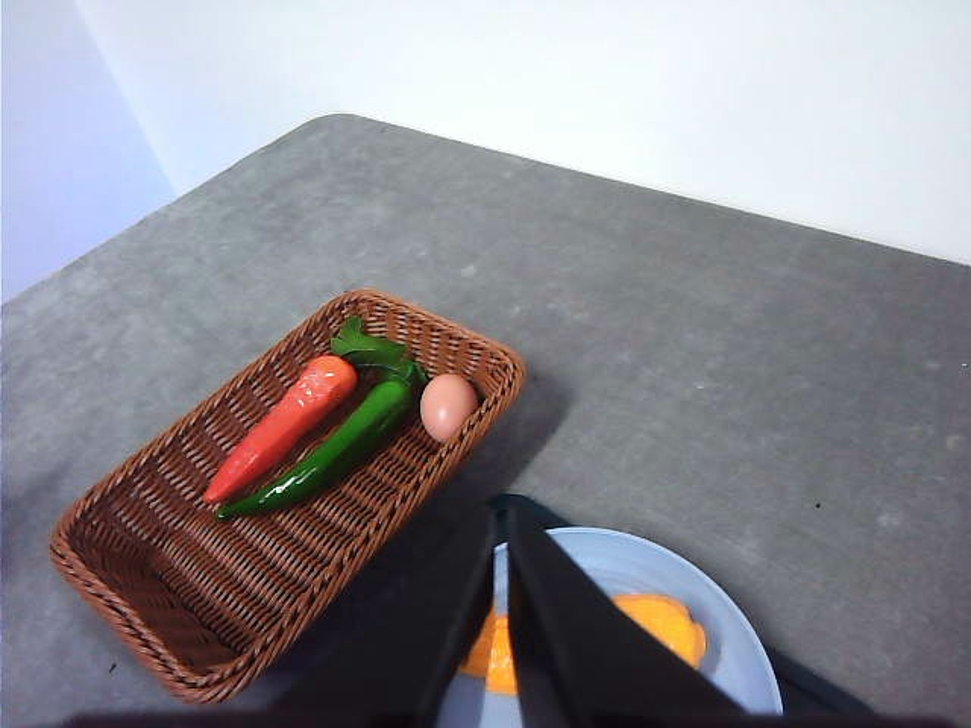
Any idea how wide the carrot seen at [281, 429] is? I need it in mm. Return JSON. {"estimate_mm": 31}
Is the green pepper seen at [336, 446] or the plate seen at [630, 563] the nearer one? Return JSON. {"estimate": "plate"}
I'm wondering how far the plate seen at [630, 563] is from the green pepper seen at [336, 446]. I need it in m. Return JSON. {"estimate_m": 0.214}
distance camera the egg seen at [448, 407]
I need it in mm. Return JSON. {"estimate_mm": 482}
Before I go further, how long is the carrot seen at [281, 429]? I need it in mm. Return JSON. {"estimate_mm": 138}
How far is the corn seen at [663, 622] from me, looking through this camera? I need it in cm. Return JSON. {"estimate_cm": 35.8}
